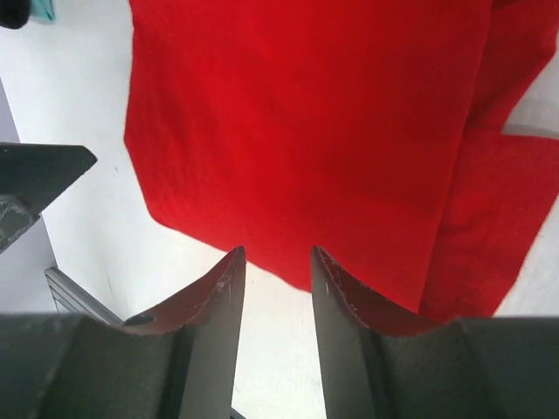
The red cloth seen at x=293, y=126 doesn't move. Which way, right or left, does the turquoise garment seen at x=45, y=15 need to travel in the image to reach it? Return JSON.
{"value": "right"}
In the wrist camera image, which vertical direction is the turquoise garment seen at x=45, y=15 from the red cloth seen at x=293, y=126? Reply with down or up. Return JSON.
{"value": "up"}
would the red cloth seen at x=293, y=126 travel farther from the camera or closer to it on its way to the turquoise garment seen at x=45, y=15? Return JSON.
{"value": "farther"}
